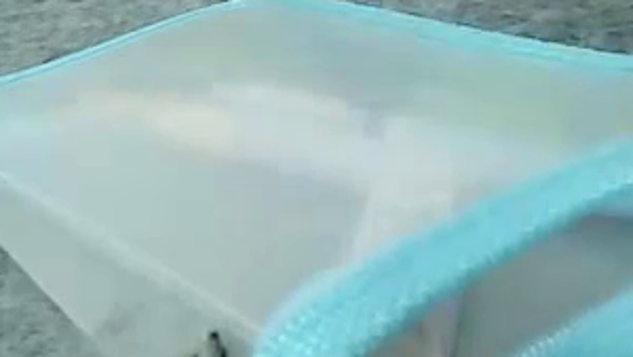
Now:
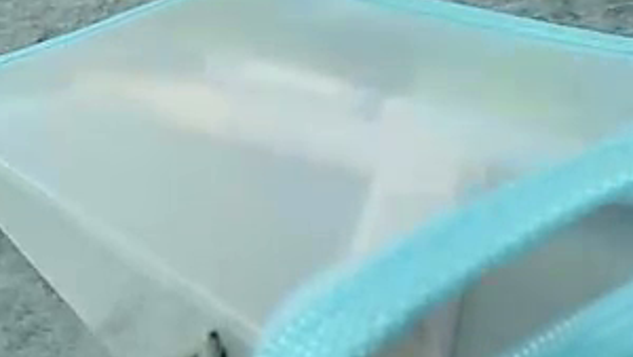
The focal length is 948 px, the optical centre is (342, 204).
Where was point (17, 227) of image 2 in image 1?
[24, 246]
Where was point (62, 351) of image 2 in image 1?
out of view
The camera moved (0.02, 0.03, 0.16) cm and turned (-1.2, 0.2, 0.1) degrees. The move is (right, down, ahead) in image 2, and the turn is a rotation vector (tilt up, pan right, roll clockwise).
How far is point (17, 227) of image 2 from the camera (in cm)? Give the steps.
Match in image 1: (24, 246)
Lens distortion: small
With the camera's turn undone = (24, 246) rotated by (1.2, -0.2, -0.1) degrees = (21, 227)
Disparity in x = 21 − 17 = 4 px, too small to triangulate
Depth by eye ≈ 23.4 cm
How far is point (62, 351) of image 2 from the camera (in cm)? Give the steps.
Match in image 1: out of view, so can't triangulate
Depth by eye ≈ 22.9 cm
